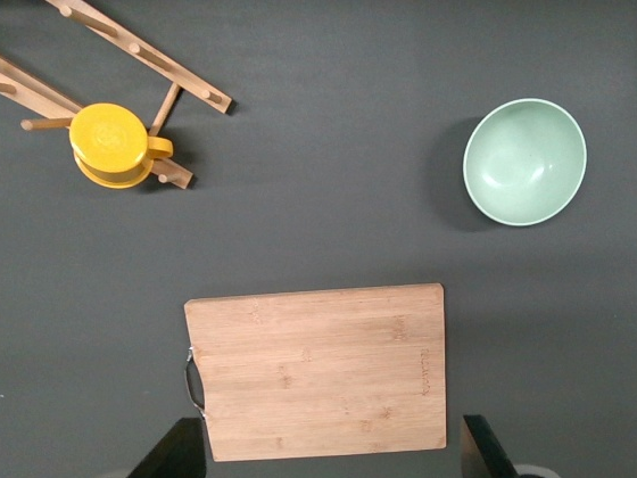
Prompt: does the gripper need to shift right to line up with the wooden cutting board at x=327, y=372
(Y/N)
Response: N

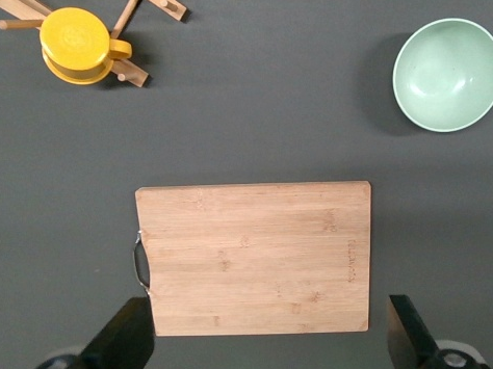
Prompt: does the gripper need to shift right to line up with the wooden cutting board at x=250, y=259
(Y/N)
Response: N

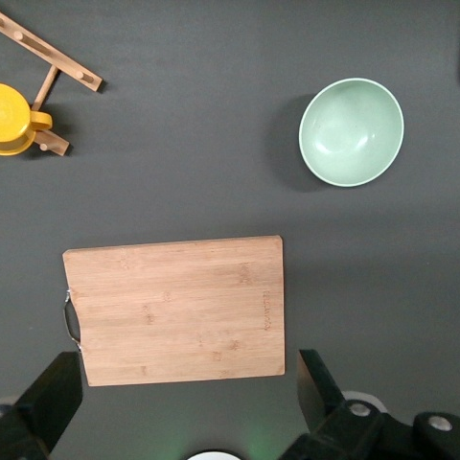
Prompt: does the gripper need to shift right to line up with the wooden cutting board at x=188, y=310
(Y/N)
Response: N

